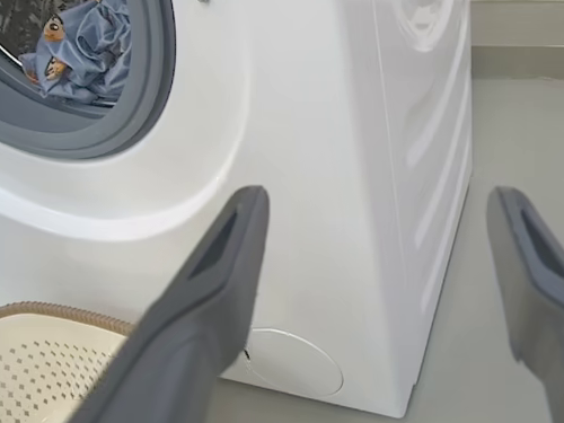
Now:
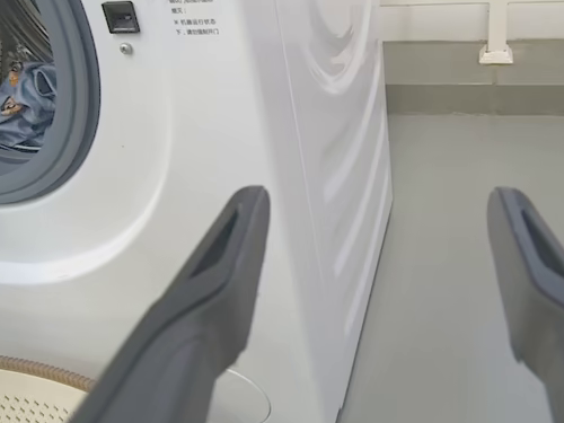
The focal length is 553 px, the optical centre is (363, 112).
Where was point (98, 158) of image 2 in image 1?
[174, 115]
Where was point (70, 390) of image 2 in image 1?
hidden
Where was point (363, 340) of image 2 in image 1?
[441, 314]
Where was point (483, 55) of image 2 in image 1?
out of view
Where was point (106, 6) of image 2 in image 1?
out of view
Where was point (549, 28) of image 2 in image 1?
out of view
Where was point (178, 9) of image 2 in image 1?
out of view
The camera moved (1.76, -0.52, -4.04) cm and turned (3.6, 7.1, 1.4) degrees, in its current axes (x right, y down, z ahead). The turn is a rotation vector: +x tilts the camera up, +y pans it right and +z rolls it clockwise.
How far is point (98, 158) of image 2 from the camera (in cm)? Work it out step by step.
Same point in image 1: (174, 115)
Lens distortion: small
With the camera's turn undone = (174, 115) rotated by (-3.6, -7.1, -1.4) degrees = (94, 157)
Disparity in x = 94 − 98 = -4 px, too small to triangulate
Estimated depth ≈ 42.9 cm
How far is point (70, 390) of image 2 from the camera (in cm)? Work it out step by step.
Same point in image 1: hidden, so can't triangulate
Estimated depth ≈ 49.4 cm
